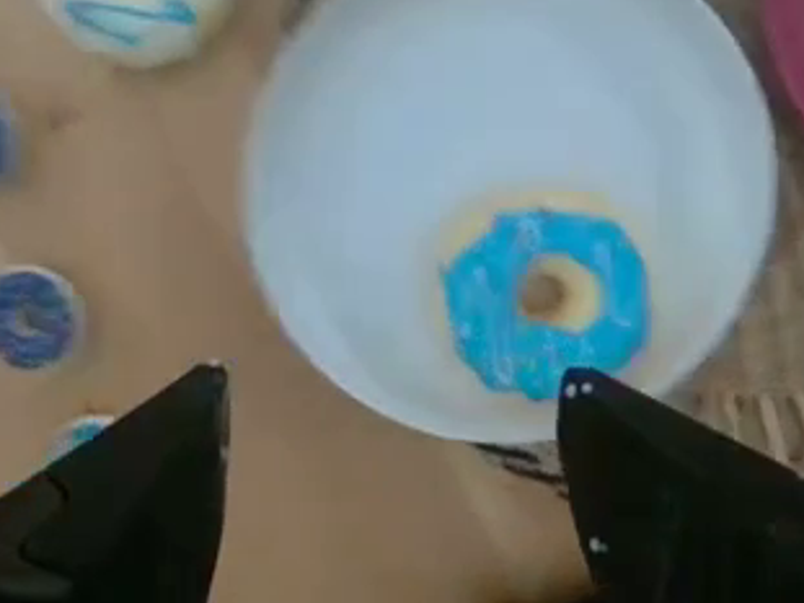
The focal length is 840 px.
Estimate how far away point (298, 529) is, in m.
0.388
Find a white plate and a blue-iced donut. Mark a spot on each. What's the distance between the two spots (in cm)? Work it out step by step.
White plate: at (373, 128), depth ~ 33.3 cm
Blue-iced donut: at (544, 304), depth ~ 31.6 cm
Offset in the image plane ~ 9.4 cm
Depth offset = 33.3 - 31.6 = 1.7 cm
Total distance = sqrt(offset in the image plane**2 + depth offset**2) = sqrt(9.4**2 + 1.7**2) = 9.6 cm
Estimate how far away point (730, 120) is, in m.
0.294
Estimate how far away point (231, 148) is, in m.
0.357
